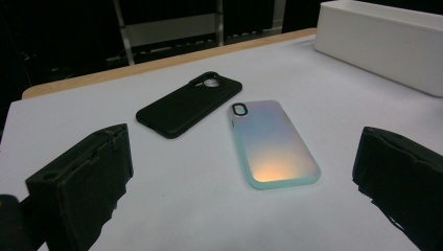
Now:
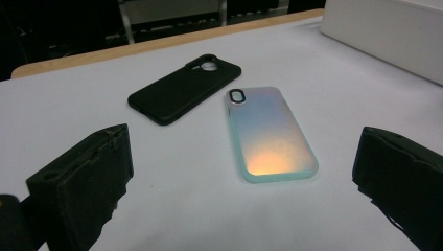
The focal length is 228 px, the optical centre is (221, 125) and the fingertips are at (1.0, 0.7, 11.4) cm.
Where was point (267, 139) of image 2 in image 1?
[271, 148]
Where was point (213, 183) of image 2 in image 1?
[221, 191]
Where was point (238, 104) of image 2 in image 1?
[241, 116]
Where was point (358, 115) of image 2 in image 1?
[356, 124]
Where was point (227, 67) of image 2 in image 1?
[228, 83]
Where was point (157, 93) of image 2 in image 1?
[163, 108]
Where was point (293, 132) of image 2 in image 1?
[294, 141]
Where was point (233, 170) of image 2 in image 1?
[239, 179]
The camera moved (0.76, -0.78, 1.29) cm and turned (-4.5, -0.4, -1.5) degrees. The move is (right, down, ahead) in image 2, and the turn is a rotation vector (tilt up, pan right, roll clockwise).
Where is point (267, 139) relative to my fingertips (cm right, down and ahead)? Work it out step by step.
In image 1: (271, 148)
Lens distortion: small
Corrected for the turn = (271, 148) rotated by (4.5, 0.4, 1.5) degrees = (272, 131)
Parallax in y = 131 - 139 = -8 px, too small to triangulate
Estimated depth ≈ 24.3 cm
Right of the camera = (x - centre x) * depth / focal length = (267 - 221) * 24.3 / 228 = 4.9 cm
Down from the camera = (y - centre y) * depth / focal length = (139 - 125) * 24.3 / 228 = 1.5 cm
From the fingertips = (right, down, depth) - fingertips = (4.9, 1.5, 24.3) - (1.0, 0.7, 11.4) = (3.9, 0.8, 12.9) cm
Between the fingers? no
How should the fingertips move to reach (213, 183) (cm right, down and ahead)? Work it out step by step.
In image 1: (221, 191)
Lens distortion: small
Corrected for the turn = (221, 191) rotated by (4.5, 0.4, 1.5) degrees = (221, 172)
Parallax in y = 172 - 183 = -11 px
Pixels from centre = 172 - 125 = 47 px
Depth = (focal length * move down - pixels from centre * move ahead) / parallax = (228 * (-0.78) - 47 * 1.29) / (-11) = (-177.84 - 60.63) / (-11) = -238.47 / (-11) = 21.7 cm
Right of the camera = (x - centre x) * depth / focal length = (213 - 221) * 21.7 / 228 = -0.8 cm
Down from the camera = (y - centre y) * depth / focal length = (183 - 125) * 21.7 / 228 = 5.5 cm
From the fingertips = (right, down, depth) - fingertips = (-0.8, 5.5, 21.7) - (1.0, 0.7, 11.4) = (-1.8, 4.8, 10.3) cm
Between the fingers? no
